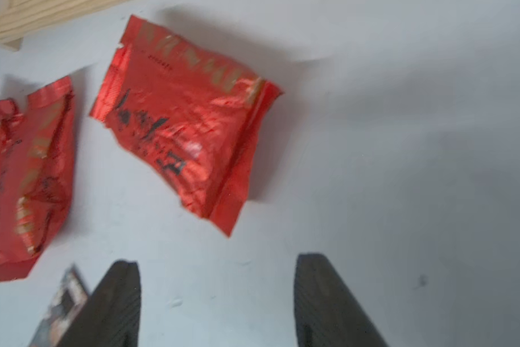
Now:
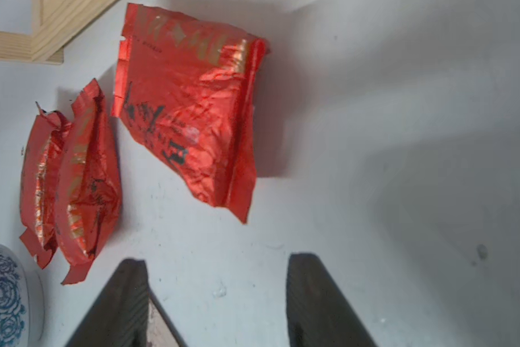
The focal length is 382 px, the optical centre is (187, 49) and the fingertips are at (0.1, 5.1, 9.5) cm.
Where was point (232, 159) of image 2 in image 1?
[224, 178]
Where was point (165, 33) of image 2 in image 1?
[178, 54]
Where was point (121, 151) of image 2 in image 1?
[80, 153]
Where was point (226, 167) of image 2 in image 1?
[218, 184]
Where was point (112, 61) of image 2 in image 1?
[91, 64]
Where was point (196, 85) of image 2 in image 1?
[206, 106]
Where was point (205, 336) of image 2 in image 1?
[152, 343]
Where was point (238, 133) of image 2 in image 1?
[236, 156]
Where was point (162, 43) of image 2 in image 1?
[174, 61]
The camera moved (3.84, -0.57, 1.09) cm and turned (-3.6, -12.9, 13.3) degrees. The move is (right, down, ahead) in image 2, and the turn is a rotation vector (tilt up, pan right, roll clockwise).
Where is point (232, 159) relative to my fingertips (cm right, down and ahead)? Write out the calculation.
Same point in image 1: (224, 178)
Lens distortion: small
With the camera's turn undone = (224, 178) rotated by (3.6, 12.9, -13.3) degrees = (340, 136)
Parallax in x = 340 - 232 = 108 px
Pixels from centre = 340 - 187 = 153 px
Depth = (focal length * move right - pixels from centre * move ahead) / parallax = (382 * 3.84 - 153 * 1.09) / 108 = (1466.88 - 166.77) / 108 = 1300.11 / 108 = 12.0 cm
Right of the camera ≈ 1.4 cm
Down from the camera ≈ 3.2 cm
From the fingertips = (right, down, depth) - fingertips = (1.4, 3.2, 12.0) - (0.1, 5.1, 9.5) = (1.3, -1.9, 2.5) cm
Would closing now pinch that exact spot? no
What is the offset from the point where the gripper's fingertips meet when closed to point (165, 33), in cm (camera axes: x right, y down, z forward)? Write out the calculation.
Same point in image 1: (178, 54)
Lens distortion: small
With the camera's turn undone = (178, 54) rotated by (3.6, 12.9, -13.3) degrees = (263, 22)
Parallax in x = 263 - 165 = 98 px
Pixels from centre = 263 - 187 = 76 px
Depth = (focal length * move right - pixels from centre * move ahead) / parallax = (382 * 3.84 - 76 * 1.09) / 98 = (1466.88 - 82.84) / 98 = 1384.04 / 98 = 14.1 cm
Right of the camera = (x - centre x) * depth / focal length = (165 - 187) * 14.1 / 382 = -0.8 cm
Down from the camera = (y - centre y) * depth / focal length = (33 - 49) * 14.1 / 382 = -0.6 cm
From the fingertips = (right, down, depth) - fingertips = (-0.8, -0.6, 14.1) - (0.1, 5.1, 9.5) = (-0.9, -5.7, 4.6) cm
Would closing now pinch that exact spot? no
